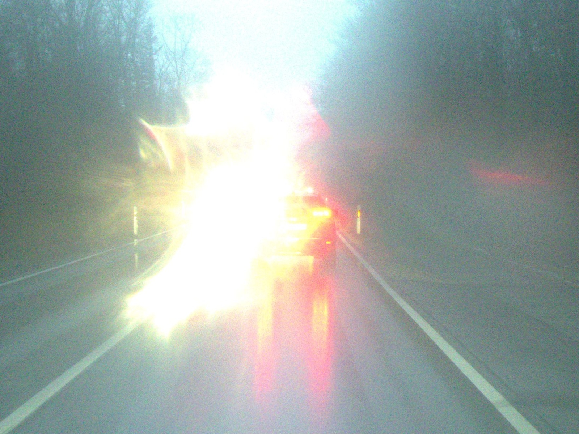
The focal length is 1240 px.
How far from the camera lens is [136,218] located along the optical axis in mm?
45742

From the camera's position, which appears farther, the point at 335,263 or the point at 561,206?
the point at 561,206

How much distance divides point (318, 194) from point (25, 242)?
24.0m

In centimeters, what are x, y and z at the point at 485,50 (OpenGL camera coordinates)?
(854, 721, -5389)

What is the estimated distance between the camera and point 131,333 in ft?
44.7

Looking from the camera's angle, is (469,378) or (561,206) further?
(561,206)

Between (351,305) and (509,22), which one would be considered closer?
(351,305)

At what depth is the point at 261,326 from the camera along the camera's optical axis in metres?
23.9

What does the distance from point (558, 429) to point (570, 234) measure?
35.7 m

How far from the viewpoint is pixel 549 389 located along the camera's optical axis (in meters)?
9.79

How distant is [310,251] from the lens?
24070 millimetres

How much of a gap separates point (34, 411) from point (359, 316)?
15666mm

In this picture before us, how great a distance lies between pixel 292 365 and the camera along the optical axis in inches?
938

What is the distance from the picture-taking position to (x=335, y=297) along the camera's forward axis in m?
24.1

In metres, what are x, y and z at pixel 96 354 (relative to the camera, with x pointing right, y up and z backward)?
(-1.70, -1.21, -10.99)

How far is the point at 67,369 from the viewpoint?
1035 cm

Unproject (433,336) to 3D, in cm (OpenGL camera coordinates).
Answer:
(160, -132, -1375)

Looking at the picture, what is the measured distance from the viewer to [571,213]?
1610 inches

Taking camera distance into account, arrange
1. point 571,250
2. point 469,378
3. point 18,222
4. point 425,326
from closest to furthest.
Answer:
point 469,378
point 425,326
point 571,250
point 18,222

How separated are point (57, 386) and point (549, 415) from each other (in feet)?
12.5

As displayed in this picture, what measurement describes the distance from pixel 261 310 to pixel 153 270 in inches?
872

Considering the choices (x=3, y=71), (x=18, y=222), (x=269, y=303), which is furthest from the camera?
(x=18, y=222)

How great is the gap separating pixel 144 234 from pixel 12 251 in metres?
4.75
